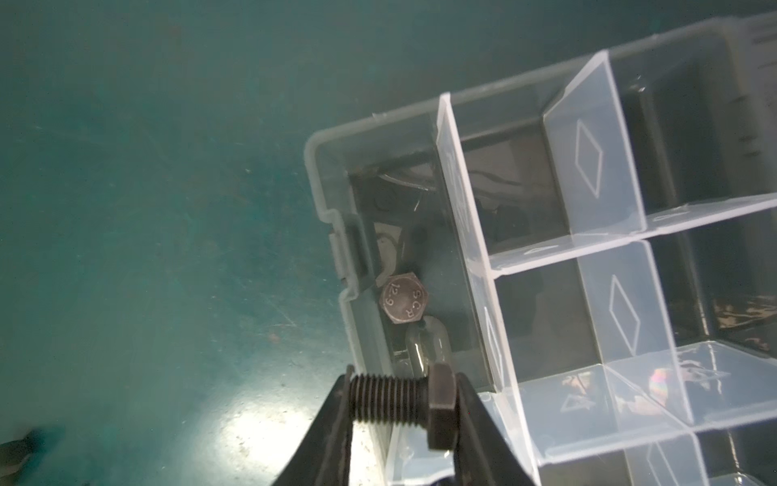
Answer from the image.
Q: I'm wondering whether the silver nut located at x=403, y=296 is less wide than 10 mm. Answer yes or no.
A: no
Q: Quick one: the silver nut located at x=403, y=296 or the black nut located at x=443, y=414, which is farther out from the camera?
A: the silver nut
